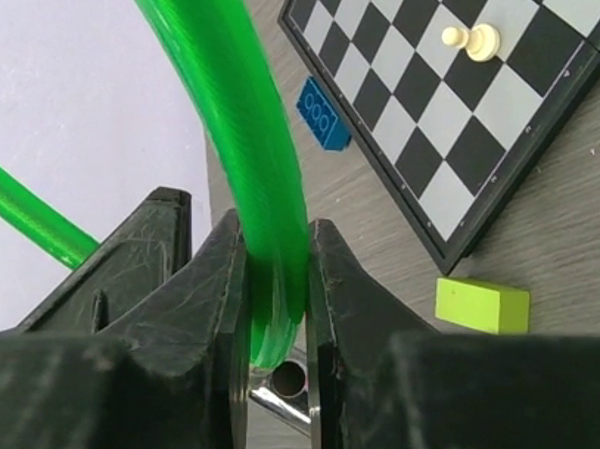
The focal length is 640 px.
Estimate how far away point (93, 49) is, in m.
0.856
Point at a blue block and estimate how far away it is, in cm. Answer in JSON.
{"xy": [323, 118], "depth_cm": 51.7}
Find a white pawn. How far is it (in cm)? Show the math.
Location: (479, 43)
Opposite edges: (442, 42), (499, 42)
Size in the image = 499 - 442 = 57 px
Physical size ~ 3.3 cm
Distance = focal length * physical size / size in the image = 640 * 3.3 / 57 = 37.1 cm
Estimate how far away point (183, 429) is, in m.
0.051
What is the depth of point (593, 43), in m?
0.307
